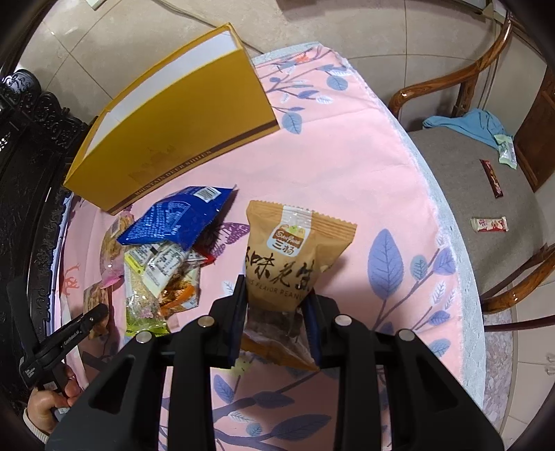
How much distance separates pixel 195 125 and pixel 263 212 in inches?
6.43

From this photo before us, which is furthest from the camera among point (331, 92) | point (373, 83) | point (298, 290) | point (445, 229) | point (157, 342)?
point (373, 83)

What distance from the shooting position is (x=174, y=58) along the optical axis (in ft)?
0.889

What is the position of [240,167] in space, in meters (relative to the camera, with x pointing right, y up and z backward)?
(-0.041, 0.070, -0.243)

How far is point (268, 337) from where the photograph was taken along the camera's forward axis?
0.342 feet

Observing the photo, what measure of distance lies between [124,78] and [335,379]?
0.676 m

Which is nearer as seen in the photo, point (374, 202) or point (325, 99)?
point (374, 202)

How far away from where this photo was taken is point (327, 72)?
0.271 metres

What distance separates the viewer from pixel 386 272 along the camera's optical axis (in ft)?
0.500

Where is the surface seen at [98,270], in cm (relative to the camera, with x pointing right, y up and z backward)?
(-30.8, -7.6, -27.1)

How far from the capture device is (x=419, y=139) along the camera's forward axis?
446 millimetres

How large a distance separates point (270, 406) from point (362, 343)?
140 millimetres

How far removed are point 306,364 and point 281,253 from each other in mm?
70

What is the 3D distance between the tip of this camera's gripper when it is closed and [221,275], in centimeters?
8.7

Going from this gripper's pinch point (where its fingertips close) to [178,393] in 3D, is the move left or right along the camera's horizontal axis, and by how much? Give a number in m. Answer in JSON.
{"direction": "left", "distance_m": 0.028}

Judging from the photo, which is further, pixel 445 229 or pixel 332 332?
pixel 445 229

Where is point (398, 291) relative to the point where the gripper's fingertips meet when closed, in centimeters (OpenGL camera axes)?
(9.4, -1.3, -1.1)

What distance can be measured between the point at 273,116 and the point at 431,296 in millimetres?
240

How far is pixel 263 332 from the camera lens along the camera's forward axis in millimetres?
105

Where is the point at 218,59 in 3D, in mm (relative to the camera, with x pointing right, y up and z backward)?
(-52, 153, -144)

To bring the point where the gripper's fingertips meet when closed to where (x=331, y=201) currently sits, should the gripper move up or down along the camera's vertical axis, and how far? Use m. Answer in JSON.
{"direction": "up", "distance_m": 0.060}

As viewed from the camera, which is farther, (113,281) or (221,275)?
(113,281)

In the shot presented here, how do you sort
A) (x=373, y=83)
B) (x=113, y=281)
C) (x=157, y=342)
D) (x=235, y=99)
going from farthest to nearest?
(x=373, y=83) > (x=113, y=281) > (x=235, y=99) > (x=157, y=342)

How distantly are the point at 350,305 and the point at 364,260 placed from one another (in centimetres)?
3.9

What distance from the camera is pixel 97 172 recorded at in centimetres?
21.0

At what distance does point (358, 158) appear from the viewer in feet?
0.651

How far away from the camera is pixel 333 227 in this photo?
0.101 metres
